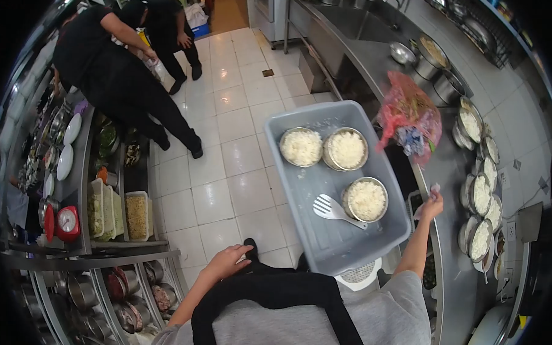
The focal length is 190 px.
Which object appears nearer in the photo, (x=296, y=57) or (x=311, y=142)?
(x=311, y=142)

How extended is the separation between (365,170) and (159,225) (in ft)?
4.604

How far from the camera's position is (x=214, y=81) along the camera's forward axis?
1.631m

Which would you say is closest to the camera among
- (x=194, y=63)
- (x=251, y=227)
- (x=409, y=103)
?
(x=409, y=103)

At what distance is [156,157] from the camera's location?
54.10 inches

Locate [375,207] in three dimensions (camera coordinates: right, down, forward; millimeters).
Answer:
(372, 129, 620)

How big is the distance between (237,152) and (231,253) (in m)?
1.062

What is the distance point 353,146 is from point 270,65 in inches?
58.02

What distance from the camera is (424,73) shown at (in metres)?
0.689

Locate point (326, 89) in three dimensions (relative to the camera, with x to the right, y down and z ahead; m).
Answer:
(0.440, -0.736, 1.494)

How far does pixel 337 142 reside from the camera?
0.700 m

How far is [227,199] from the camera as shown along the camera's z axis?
1312 mm

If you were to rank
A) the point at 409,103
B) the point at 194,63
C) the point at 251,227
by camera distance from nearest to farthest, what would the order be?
the point at 409,103
the point at 251,227
the point at 194,63

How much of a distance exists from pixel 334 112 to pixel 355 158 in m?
0.216

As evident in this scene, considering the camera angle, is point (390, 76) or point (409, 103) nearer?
point (409, 103)

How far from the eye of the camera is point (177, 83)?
1.552m

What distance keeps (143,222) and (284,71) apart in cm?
181.2

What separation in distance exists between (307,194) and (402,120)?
0.467m

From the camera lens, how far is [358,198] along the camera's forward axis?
0.637m

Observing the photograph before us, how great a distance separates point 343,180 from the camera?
786mm

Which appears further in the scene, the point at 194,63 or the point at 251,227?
the point at 194,63

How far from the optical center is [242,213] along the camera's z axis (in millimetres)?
1291

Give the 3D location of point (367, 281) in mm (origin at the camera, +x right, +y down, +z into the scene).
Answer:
(472, 563, 768)
